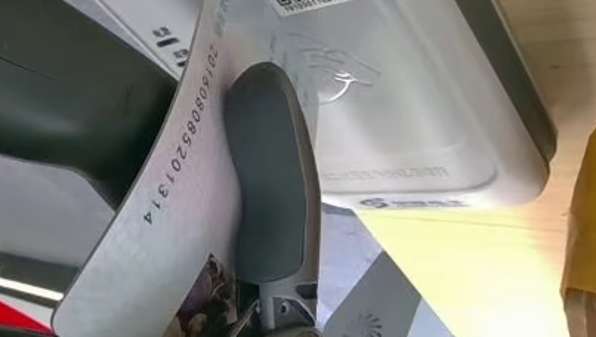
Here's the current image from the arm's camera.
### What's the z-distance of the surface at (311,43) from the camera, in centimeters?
I'd estimate 15.2 cm.

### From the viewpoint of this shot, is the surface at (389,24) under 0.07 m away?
no

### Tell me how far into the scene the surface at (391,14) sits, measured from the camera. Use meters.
0.138 m.

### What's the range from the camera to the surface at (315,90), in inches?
Its depth is about 6.5 in.

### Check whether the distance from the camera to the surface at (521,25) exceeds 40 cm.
no

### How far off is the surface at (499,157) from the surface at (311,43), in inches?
2.3 in

